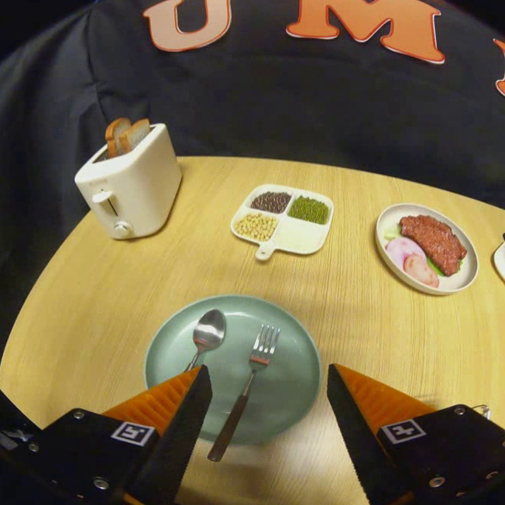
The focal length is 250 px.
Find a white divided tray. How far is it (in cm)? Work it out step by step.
Location: (299, 236)
Edges: (234, 215), (327, 234)
Size in the image = √((327 - 234)² + (234 - 215)²) = 95 px
True size ≈ 16.6 cm
Distance = focal length · true size / size in the image = 250 · 16.6 / 95 = 43.7 cm
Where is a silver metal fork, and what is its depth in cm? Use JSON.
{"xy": [265, 345], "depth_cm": 29.2}
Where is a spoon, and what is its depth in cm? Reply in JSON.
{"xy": [210, 329], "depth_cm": 29.3}
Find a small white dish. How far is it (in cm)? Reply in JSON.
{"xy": [454, 283], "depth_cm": 33.1}
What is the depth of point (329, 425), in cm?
23.0
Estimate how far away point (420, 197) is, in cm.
49.5
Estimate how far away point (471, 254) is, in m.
0.35
